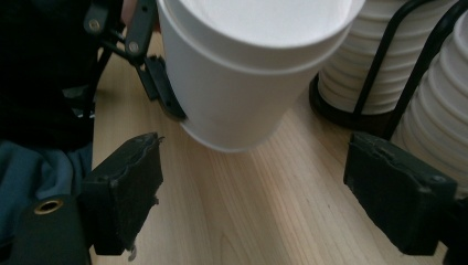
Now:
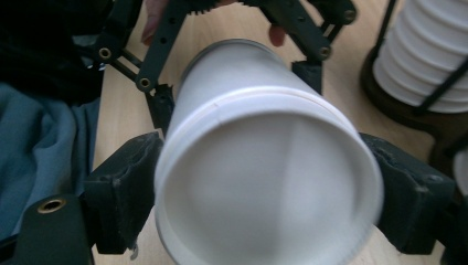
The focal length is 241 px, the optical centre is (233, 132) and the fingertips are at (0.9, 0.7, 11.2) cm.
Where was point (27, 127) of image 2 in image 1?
[29, 175]
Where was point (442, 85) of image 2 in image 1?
[363, 90]
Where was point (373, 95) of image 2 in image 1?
[321, 108]
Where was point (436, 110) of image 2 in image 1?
[367, 114]
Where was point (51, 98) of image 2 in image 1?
[48, 148]
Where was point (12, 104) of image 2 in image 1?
[15, 157]
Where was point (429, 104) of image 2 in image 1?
[360, 109]
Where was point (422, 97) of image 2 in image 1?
[354, 104]
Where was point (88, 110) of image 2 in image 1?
[83, 155]
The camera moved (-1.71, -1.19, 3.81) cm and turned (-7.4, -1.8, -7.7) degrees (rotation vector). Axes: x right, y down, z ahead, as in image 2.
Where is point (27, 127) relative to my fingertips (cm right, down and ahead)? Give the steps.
Match in image 1: (29, 175)
Lens distortion: small
With the camera's turn undone = (29, 175) rotated by (7.4, 1.8, 7.7) degrees = (41, 117)
Disparity in x = 41 - 27 = 14 px
Pixels from centre = 41 - 233 = -192 px
Depth = (focal length · move right - pixels from centre · move ahead) / disparity = (241 · (-1.71) - (-192) · 3.81) / 14 = (-412.11 - (-731.52)) / 14 = 319.41 / 14 = 22.8 cm
Right of the camera ≈ -19.8 cm
Down from the camera ≈ -0.4 cm
From the fingertips = (right, down, depth) - fingertips = (-19.8, -0.4, 22.8) - (0.9, 0.7, 11.2) = (-20.7, -1.1, 11.6) cm
Between the fingers? no
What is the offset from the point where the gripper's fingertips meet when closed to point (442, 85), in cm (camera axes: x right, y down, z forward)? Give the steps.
Match in image 1: (363, 90)
Lens distortion: small
With the camera's turn undone = (363, 90) rotated by (7.4, 1.8, 7.7) degrees = (383, 75)
Disparity in x = 383 - 442 = -59 px
Pixels from centre = 383 - 233 = 150 px
Depth = (focal length · move right - pixels from centre · move ahead) / disparity = (241 · (-1.71) - 150 · 3.81) / (-59) = (-412.11 - 571.5) / (-59) = -983.61 / (-59) = 16.7 cm
Right of the camera = (x - centre x) · depth / focal length = (442 - 233) · 16.7 / 241 = 14.5 cm
Down from the camera = (y - centre y) · depth / focal length = (85 - 132) · 16.7 / 241 = -3.3 cm
From the fingertips = (right, down, depth) - fingertips = (14.5, -3.3, 16.7) - (0.9, 0.7, 11.2) = (13.6, -4.0, 5.5) cm
Between the fingers? no
